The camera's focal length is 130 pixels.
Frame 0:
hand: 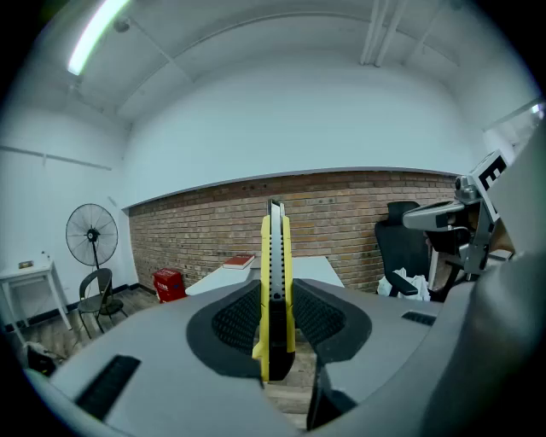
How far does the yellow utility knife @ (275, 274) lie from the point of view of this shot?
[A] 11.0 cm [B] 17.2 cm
A
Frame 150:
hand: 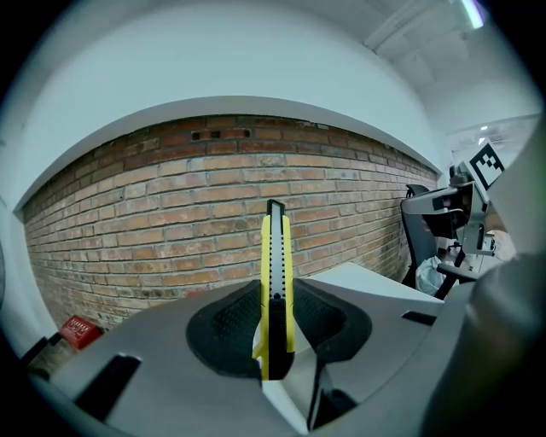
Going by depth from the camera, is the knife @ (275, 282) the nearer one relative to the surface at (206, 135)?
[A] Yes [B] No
A
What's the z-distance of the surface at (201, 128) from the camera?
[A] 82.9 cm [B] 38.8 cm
B
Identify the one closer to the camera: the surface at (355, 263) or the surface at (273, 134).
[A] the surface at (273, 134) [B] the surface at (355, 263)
A
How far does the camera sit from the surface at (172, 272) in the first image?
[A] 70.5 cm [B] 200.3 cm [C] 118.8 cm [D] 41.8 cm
C
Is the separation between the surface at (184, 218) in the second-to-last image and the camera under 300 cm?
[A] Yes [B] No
A
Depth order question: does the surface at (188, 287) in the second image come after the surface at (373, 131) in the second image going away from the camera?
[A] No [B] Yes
A
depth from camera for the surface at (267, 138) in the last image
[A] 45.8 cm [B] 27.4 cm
A
